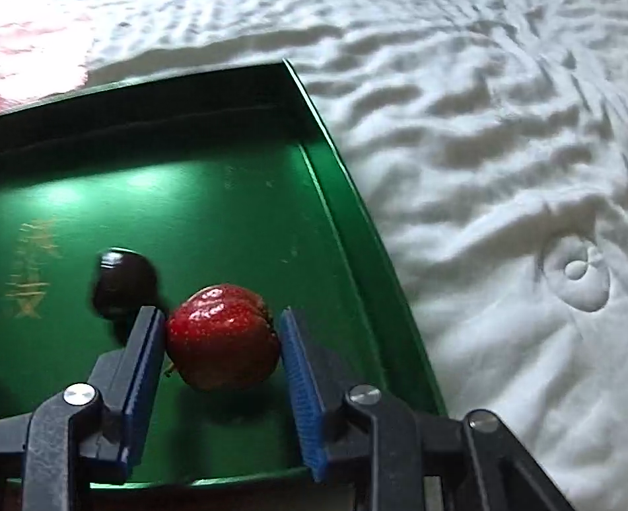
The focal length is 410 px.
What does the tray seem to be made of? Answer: It seems to be made of shiny green-coated metal.
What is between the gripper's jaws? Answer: A shiny red fruit that looks like an apple is between the jaws.
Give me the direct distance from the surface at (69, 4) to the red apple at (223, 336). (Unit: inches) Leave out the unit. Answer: 21.6
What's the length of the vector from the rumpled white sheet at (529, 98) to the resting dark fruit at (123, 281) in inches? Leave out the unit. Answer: 11.3
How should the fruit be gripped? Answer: Gently, to avoid bruising it.
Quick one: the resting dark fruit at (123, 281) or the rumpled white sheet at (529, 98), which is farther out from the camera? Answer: rumpled white sheet
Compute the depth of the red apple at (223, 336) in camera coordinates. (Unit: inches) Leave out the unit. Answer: 4.3
